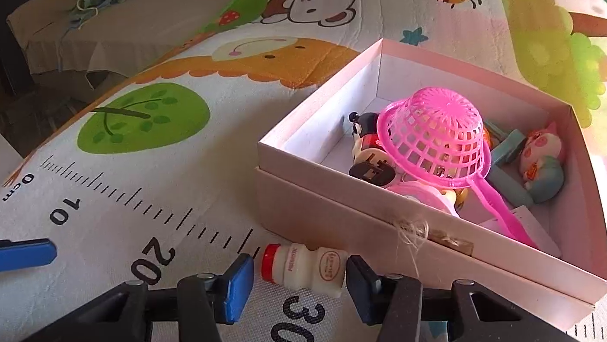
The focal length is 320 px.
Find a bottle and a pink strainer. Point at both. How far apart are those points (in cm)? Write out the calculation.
Bottle: at (295, 268), depth ~ 16.2 cm
Pink strainer: at (432, 133), depth ~ 17.6 cm
Gap across the image ~ 10.8 cm
Depth gap = 17.6 - 16.2 = 1.4 cm
Distance = sqrt(gap across the image**2 + depth gap**2) = sqrt(10.8**2 + 1.4**2) = 10.9 cm
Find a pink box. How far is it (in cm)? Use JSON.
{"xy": [309, 201], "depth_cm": 16.1}
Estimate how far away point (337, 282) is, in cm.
16.1
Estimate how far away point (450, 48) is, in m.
0.40
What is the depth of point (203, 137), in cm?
27.8
